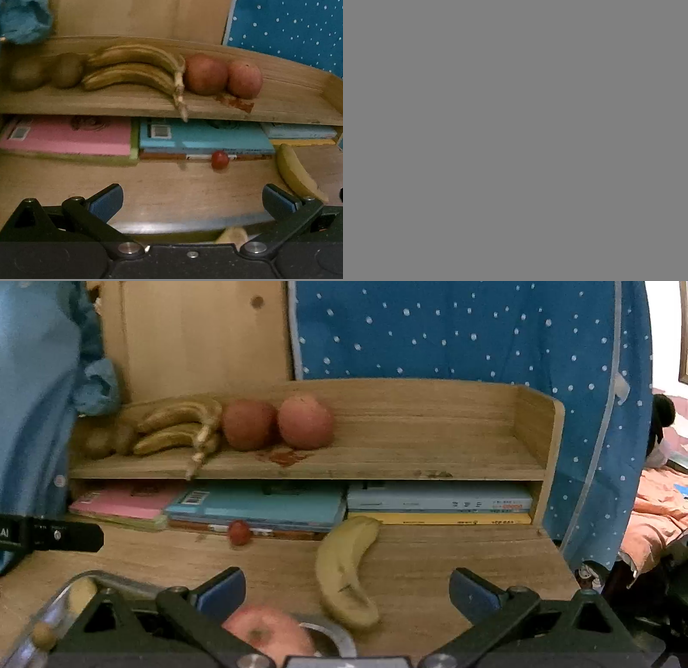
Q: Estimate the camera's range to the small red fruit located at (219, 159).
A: approx. 0.292 m
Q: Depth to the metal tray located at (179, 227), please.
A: approx. 0.206 m
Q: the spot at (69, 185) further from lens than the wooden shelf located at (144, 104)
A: no
